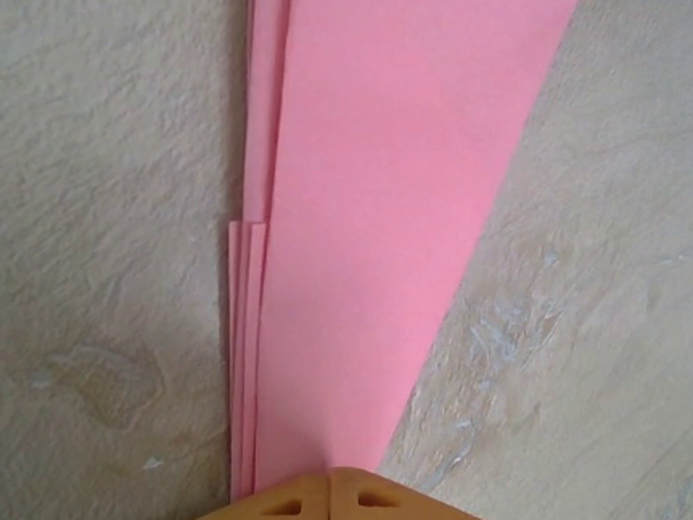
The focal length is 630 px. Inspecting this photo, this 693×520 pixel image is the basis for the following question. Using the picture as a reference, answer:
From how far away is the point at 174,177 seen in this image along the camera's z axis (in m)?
0.069

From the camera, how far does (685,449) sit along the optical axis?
0.190 metres

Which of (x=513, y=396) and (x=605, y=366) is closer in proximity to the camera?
(x=513, y=396)

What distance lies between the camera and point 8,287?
0.198 ft

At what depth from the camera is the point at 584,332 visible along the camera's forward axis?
0.135 metres

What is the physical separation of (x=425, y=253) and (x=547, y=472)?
0.073 metres

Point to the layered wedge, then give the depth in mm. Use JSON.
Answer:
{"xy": [407, 129], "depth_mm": 86}

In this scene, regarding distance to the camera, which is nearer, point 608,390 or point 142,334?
point 142,334

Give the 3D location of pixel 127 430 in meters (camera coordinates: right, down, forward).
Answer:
(-0.026, 0.020, 0.072)

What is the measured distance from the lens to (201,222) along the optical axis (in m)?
0.072

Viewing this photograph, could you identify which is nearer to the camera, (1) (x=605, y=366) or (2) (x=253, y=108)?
(2) (x=253, y=108)

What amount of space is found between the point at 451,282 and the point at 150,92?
2.20 inches

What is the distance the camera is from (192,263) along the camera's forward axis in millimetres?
73

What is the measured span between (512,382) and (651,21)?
0.075 m

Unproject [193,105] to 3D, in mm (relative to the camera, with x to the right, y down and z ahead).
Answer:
(-17, -17, 68)

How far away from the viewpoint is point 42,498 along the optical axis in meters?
0.067

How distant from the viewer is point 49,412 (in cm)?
6.6

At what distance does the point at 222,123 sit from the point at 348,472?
0.051 m
